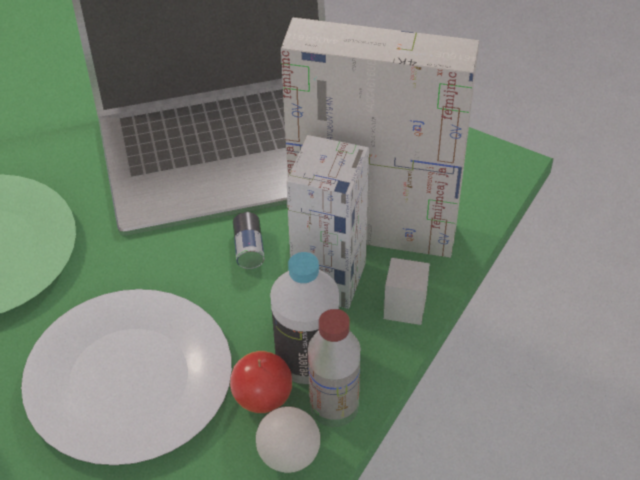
**Question:** What's the distance from my viewpoint to the bottle at column 334, row 370? Report lengths in metres. Reply in plain English.
**Answer:** It's about 1.0 m away.

**Question:** How far away does the battery at column 248, row 240 sit from the point where this was shot? Report lengths in metres. Reply in plain English.
**Answer:** Depth: 1.2 m.

**Question:** Would the box at column 330, row 209 be more than 2 m from the camera in this shot?
**Answer:** No

**Question:** Would you say the laptop at column 190, row 104 is behind pixel column 471, row 331, depth-wise, from the camera's view?
**Answer:** No

